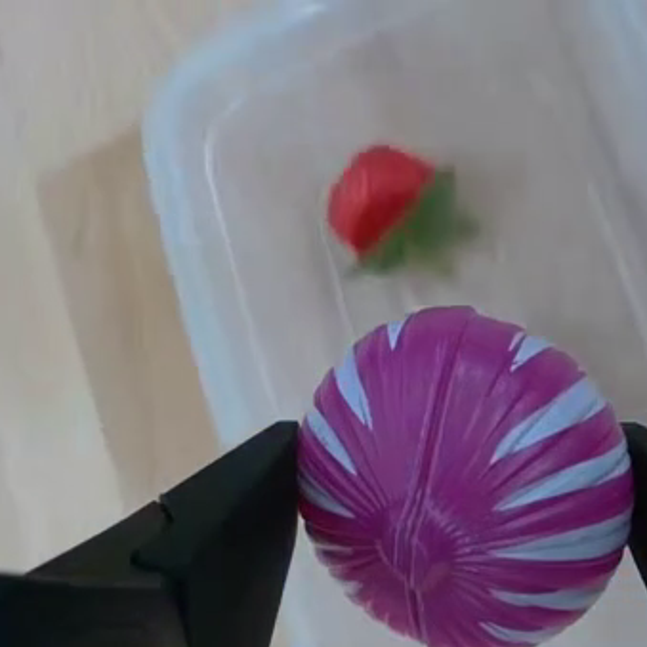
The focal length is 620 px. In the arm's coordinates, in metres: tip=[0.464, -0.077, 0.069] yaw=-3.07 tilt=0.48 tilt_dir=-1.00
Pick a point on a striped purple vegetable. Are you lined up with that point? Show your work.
Striped purple vegetable: at (466, 480)
Where the gripper would land: (466, 457)
Offset right in the image ≈ 0.005 m
Offset up in the image ≈ 0.000 m
Image right, in the arm's axes = (cos(yaw), sin(yaw)) = (cos(-3.07), sin(-3.07)) = (-0.997, -0.072)
Image up, in the arm's axes = (-sin(yaw), cos(yaw)) = (0.072, -0.997)
Move = offset right × image right + offset up × image up = 0.005 × (-0.997, -0.072) + 0.000 × (0.072, -0.997) = (-0.005, 0.000) m
Goal = tip + move = (0.464, -0.077) + (-0.005, 0.000) = (0.459, -0.077) m
Length of the move = √((-0.005)² + 0.000²) = 0.005 m
Lined up (within 0.02 m)? 0.005 < 0.02, so yes
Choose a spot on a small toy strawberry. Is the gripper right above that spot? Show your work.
Small toy strawberry: at (397, 220)
Where the gripper would land: (466, 457)
Offset right in the image ≈ -0.026 m
Offset up in the image ≈ 0.057 m
Image right, in the arm's axes = (cos(yaw), sin(yaw)) = (cos(-3.07), sin(-3.07)) = (-0.997, -0.072)
Image up, in the arm's axes = (-sin(yaw), cos(yaw)) = (0.072, -0.997)
Move = offset right × image right + offset up × image up = -0.026 × (-0.997, -0.072) + 0.057 × (0.072, -0.997) = (0.030, -0.055) m
Goal = tip + move = (0.464, -0.077) + (0.030, -0.055) = (0.494, -0.132) m
Length of the move = √(0.030² + (-0.055)²) = 0.063 m
Lined up (within 0.02 m)? 0.063 ≥ 0.02, so no
